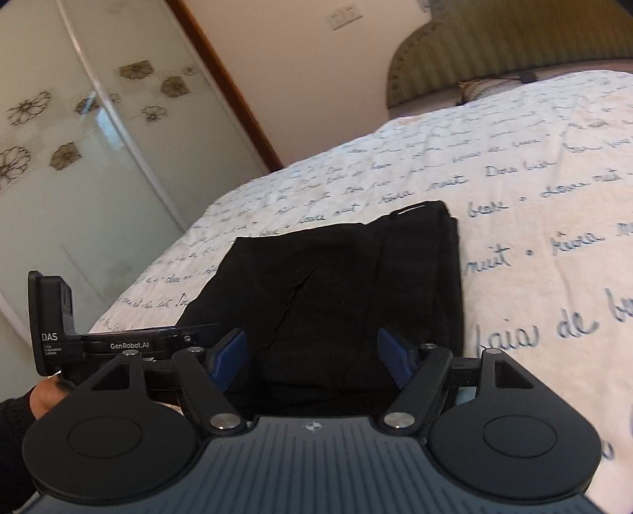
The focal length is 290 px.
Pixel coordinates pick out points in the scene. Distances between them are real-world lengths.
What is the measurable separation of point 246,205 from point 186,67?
49.17 inches

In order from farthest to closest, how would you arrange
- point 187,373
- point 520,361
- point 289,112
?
point 289,112 → point 520,361 → point 187,373

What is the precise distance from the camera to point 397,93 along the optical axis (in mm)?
1191

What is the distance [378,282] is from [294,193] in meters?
0.402

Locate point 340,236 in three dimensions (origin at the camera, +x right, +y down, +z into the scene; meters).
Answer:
(0.022, -0.026, 0.258)

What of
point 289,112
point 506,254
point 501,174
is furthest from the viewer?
point 289,112

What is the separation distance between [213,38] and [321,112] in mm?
863

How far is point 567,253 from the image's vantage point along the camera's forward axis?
14.1cm

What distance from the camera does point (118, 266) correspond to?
2.894 ft

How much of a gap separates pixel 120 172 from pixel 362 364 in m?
1.174

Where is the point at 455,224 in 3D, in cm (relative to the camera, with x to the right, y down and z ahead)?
(11.1, -3.3, 21.4)

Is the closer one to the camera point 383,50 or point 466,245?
point 466,245

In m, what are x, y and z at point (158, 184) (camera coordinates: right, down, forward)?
(-0.647, -0.339, 1.060)

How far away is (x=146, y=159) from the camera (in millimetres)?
1033

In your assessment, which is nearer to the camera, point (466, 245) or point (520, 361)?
point (520, 361)

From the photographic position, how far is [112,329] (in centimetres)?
47.2

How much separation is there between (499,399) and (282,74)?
171.5 cm

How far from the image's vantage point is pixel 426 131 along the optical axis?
49.5 centimetres

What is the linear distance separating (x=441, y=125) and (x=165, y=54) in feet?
4.987

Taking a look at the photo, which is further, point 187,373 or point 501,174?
point 501,174

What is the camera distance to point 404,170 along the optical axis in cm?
38.4

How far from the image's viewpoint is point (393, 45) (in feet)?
3.521

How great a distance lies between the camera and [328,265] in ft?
0.778
